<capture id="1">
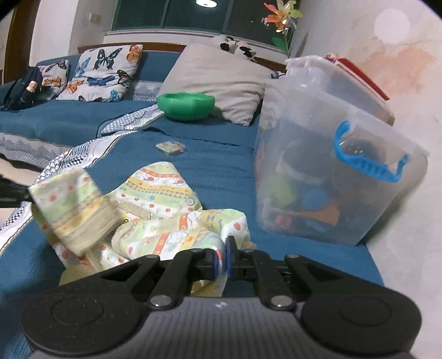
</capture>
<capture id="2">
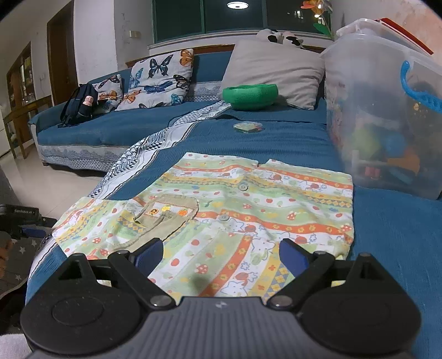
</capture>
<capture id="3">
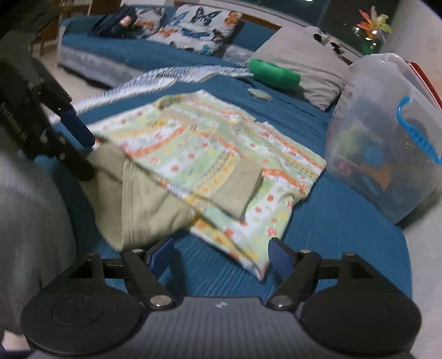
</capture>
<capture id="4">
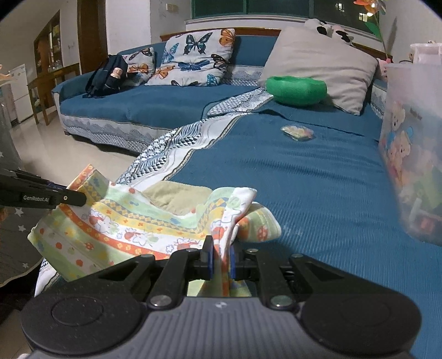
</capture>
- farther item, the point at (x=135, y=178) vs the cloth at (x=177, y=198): The point at (x=135, y=178)
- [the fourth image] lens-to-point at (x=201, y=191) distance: 29.7 cm
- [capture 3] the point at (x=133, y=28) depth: 116.4 cm
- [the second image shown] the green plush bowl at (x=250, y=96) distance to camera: 80.3 cm
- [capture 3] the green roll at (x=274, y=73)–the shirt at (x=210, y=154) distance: 75.6 cm
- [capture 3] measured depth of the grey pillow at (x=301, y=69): 95.4 cm
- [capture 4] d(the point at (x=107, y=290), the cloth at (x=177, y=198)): 23.9 cm
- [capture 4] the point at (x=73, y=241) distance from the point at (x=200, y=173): 23.3 cm
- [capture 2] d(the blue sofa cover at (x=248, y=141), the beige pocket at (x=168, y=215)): 30.0 cm
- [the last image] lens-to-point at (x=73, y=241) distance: 19.9 cm
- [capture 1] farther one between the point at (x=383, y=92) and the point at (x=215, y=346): The point at (x=383, y=92)
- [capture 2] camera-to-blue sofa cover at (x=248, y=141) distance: 48.9 cm
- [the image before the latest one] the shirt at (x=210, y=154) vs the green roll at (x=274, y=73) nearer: The shirt
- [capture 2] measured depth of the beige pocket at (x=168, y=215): 27.5 cm
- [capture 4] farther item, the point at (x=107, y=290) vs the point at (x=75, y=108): The point at (x=75, y=108)
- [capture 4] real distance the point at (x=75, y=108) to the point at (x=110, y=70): 39.8 cm
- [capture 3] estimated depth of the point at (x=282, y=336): 4.0 cm
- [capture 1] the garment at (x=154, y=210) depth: 34.1 cm
